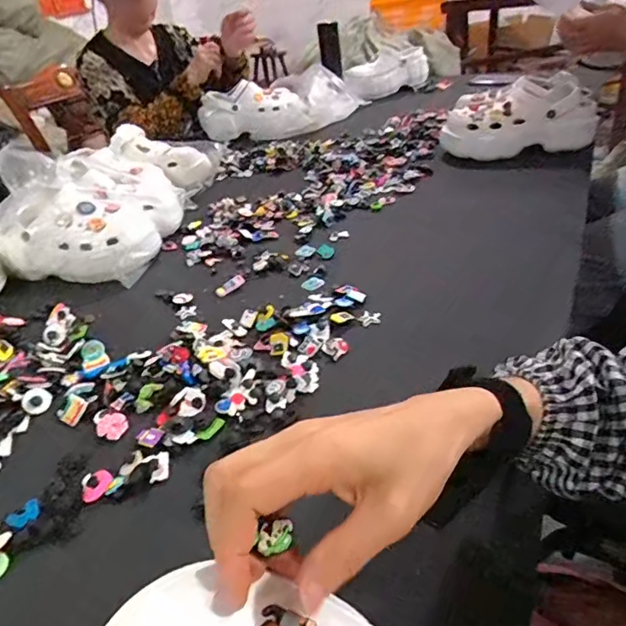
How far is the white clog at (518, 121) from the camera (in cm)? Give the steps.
Opposite edges: (441, 128), (597, 108)
Real size ≈ 30.4 cm
Size in pixels = √((597 − 441)² + (128 − 108)²) = 157 px
Focal length ≈ 500 px
Depth = focal length × real size ÷ size in pixels = 500 × 30.4 ÷ 157 = 96.8 cm
